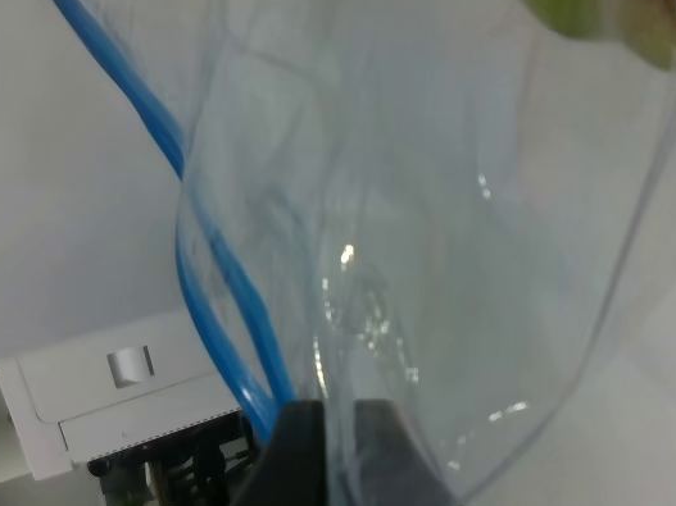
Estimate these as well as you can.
From the camera's point of view, which is nearer: the surface at (675, 482) or the surface at (291, 473)? The surface at (291, 473)
From the camera's point of view, which is nearer: the surface at (270, 487) or the surface at (598, 474)? The surface at (270, 487)
How distant is the surface at (598, 474) from the surface at (270, 487)? 196 mm
Depth estimate for the surface at (436, 504), please. 87 mm
What's the distance to the surface at (259, 493) from the camera position? 89 mm
